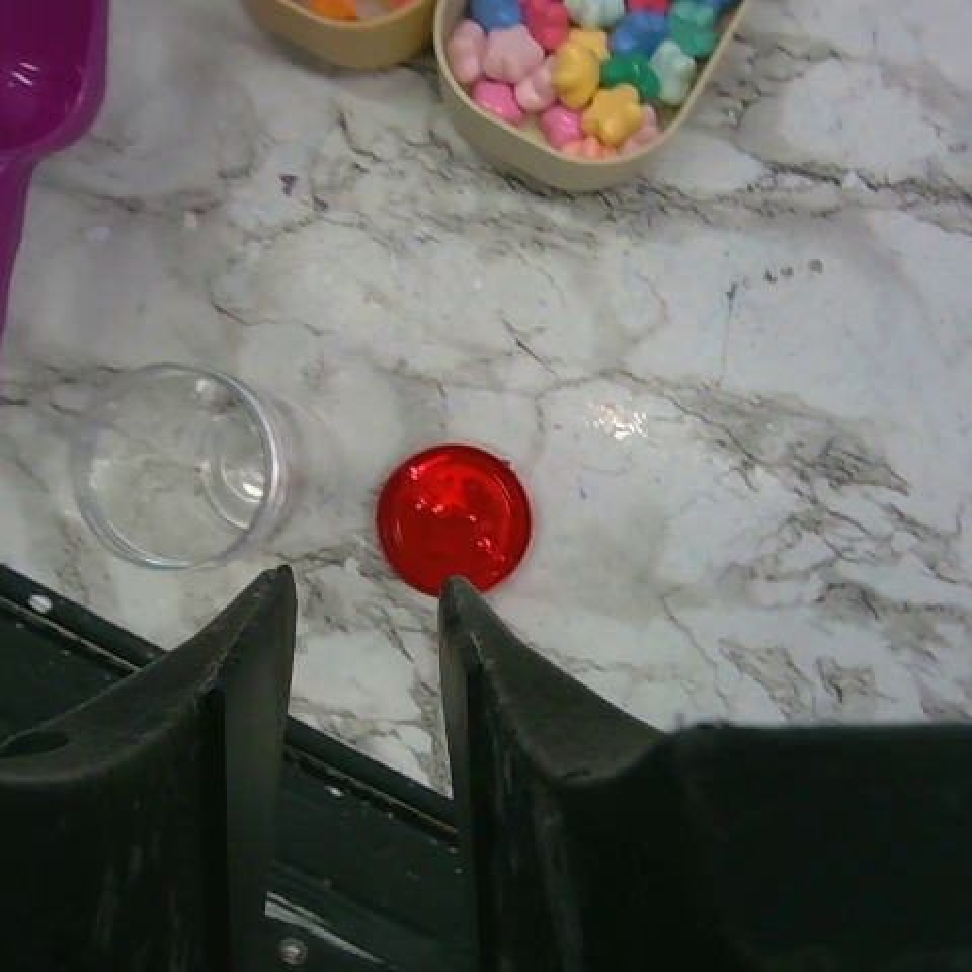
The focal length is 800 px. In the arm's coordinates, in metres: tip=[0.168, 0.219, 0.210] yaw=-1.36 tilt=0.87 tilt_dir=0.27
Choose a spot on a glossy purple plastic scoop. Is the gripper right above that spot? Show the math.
Glossy purple plastic scoop: at (13, 69)
Going straight down, the gripper lands at: (418, 537)
Offset right in the picture ≈ -0.128 m
Offset up in the picture ≈ 0.162 m
Picture right, in the arm's axes = (cos(yaw), sin(yaw)) = (cos(-1.36), sin(-1.36)) = (0.209, -0.978)
Picture up, in the arm's axes = (-sin(yaw), cos(yaw)) = (0.978, 0.209)
Move = offset right × picture right + offset up × picture up = -0.128 × (0.209, -0.978) + 0.162 × (0.978, 0.209) = (0.132, 0.159) m
Target = tip + move = (0.168, 0.219) + (0.132, 0.159) = (0.300, 0.378) m
Distance to move = √(0.132² + 0.159²) = 0.207 m
Lined up (within 0.02 m)? 0.207 ≥ 0.02, so no
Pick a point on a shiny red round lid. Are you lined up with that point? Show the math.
Shiny red round lid: at (454, 517)
Going straight down, the gripper lands at: (418, 537)
Offset right in the picture ≈ 0.015 m
Offset up in the picture ≈ 0.009 m
Picture right, in the arm's axes = (cos(yaw), sin(yaw)) = (cos(-1.36), sin(-1.36)) = (0.209, -0.978)
Picture up, in the arm's axes = (-sin(yaw), cos(yaw)) = (0.978, 0.209)
Move = offset right × picture right + offset up × picture up = 0.015 × (0.209, -0.978) + 0.009 × (0.978, 0.209) = (0.012, -0.013) m
Target = tip + move = (0.168, 0.219) + (0.012, -0.013) = (0.180, 0.206) m
Distance to move = √(0.012² + (-0.013)²) = 0.018 m
Lined up (within 0.02 m)? 0.018 < 0.02, so yes
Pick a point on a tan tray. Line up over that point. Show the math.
Tan tray: at (517, 150)
Going straight down, the gripper lands at: (418, 537)
Offset right in the picture ≈ 0.042 m
Offset up in the picture ≈ 0.152 m
Picture right, in the arm's axes = (cos(yaw), sin(yaw)) = (cos(-1.36), sin(-1.36)) = (0.209, -0.978)
Picture up, in the arm's axes = (-sin(yaw), cos(yaw)) = (0.978, 0.209)
Move = offset right × picture right + offset up × picture up = 0.042 × (0.209, -0.978) + 0.152 × (0.978, 0.209) = (0.157, -0.009) m
Target = tip + move = (0.168, 0.219) + (0.157, -0.009) = (0.325, 0.210) m
Distance to move = √(0.157² + (-0.009)²) = 0.157 m
Lined up already (within 0.02 m)? 0.157 ≥ 0.02, so no
